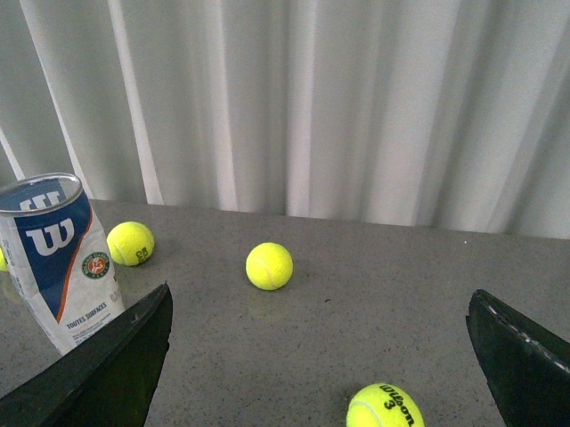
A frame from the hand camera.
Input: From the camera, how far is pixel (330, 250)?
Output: Close to 62.2 centimeters.
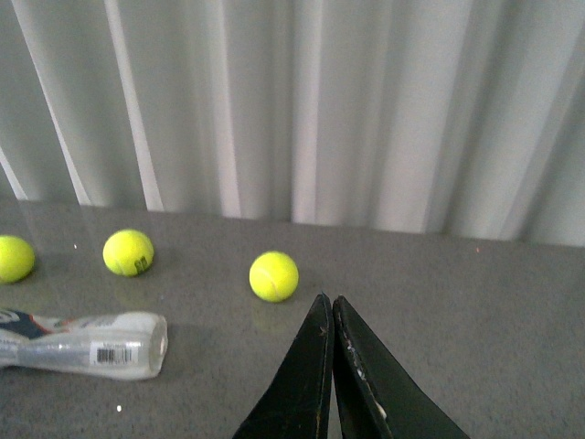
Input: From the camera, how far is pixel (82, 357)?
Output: Close to 35.7 centimeters.
